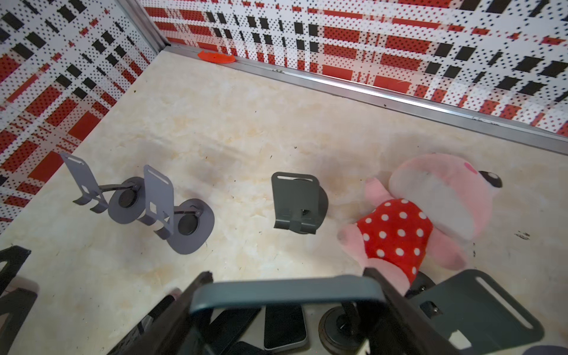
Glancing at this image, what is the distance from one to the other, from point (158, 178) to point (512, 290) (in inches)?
17.96

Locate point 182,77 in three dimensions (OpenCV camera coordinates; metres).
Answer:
(-0.259, -0.222, 0.489)

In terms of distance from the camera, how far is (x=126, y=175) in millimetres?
399

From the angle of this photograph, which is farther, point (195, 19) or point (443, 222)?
point (195, 19)

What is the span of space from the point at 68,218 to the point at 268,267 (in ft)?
1.329

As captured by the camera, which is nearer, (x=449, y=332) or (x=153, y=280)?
(x=449, y=332)

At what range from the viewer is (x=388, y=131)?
350 mm

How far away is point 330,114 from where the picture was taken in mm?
383

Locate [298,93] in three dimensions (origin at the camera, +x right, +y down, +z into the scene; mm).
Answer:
(22, -157, 416)

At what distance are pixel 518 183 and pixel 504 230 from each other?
0.246ft

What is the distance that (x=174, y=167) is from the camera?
389mm

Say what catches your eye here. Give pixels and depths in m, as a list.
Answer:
- pink plush toy (424, 215): 0.227 m
- grey phone stand (479, 307): 0.165 m

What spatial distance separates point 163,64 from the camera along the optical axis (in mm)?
521

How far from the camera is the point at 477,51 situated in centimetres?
30.3

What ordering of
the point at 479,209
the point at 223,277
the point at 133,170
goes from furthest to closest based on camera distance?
the point at 133,170 > the point at 223,277 > the point at 479,209

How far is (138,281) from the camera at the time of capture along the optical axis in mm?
314

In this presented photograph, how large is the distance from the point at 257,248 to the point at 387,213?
19.1cm

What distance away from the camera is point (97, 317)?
0.302 meters
